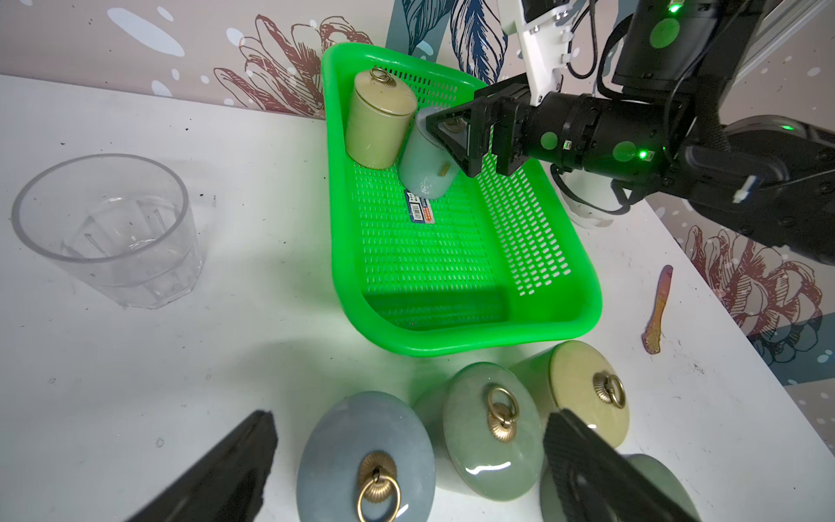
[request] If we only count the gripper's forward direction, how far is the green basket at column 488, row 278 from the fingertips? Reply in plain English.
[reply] The green basket at column 488, row 278 lies ahead of the gripper tips, along the gripper axis, by 26.2 cm.
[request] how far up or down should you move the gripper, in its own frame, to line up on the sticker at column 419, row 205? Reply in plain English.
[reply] The TCP, moving up or down in the tool frame to center on the sticker at column 419, row 205, needs to go 3.6 cm down.
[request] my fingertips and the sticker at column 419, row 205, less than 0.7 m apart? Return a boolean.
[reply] True
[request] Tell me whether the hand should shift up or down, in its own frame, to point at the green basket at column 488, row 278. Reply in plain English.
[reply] In the gripper frame, the vertical direction toward the green basket at column 488, row 278 is down.
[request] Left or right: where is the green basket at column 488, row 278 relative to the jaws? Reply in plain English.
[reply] Horizontally, the green basket at column 488, row 278 is offset from the gripper to the right.
